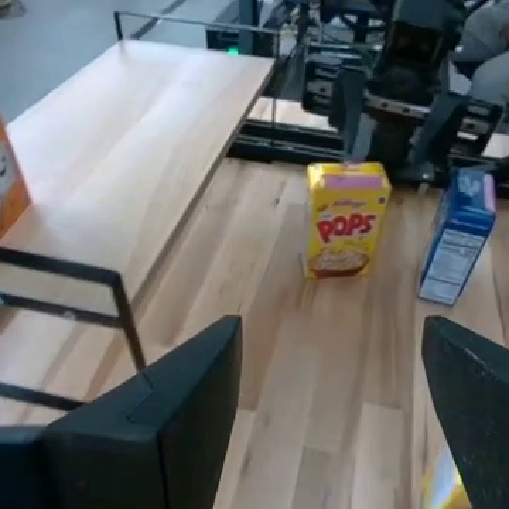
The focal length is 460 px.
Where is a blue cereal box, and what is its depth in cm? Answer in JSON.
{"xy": [465, 217], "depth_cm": 40.7}
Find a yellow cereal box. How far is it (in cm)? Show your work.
Pixel: (348, 185)
Edge pixels: (310, 219), (381, 222)
Apparent size = √((381 - 310)² + (222 - 219)²) = 71 px
Real size ≈ 7.1 cm
Depth = focal length × real size / apparent size = 460 × 7.1 / 71 = 46.0 cm
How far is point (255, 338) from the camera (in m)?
0.44
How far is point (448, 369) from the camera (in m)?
0.09
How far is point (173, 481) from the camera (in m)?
0.06
